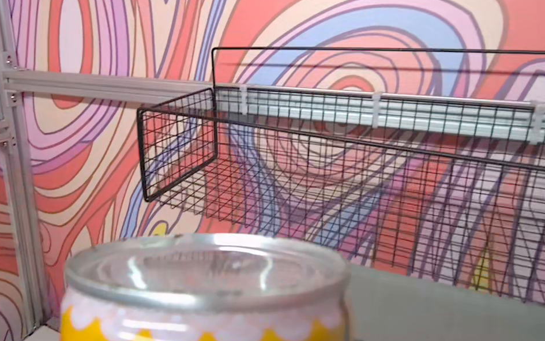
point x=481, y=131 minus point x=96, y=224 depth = -28.2 centimeters
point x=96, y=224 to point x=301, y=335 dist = 68.7 centimeters
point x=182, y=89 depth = 49.2 centimeters
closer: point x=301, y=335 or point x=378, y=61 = point x=301, y=335
